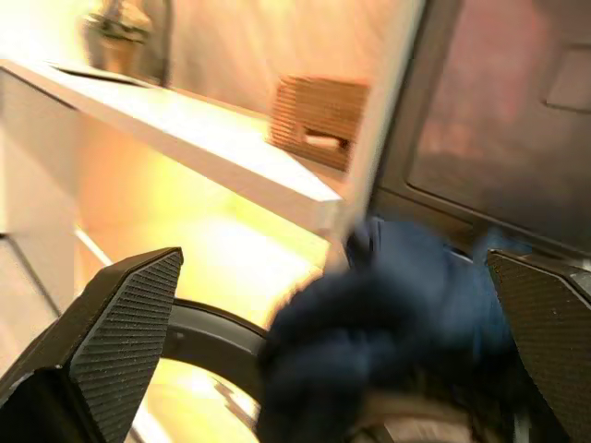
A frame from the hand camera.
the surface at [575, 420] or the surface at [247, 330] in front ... the surface at [575, 420]
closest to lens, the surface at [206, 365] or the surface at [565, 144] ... the surface at [565, 144]
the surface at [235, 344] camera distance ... 0.324 m
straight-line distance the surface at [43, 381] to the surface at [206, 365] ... 0.289 m
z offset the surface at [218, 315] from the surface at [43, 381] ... 0.274 m
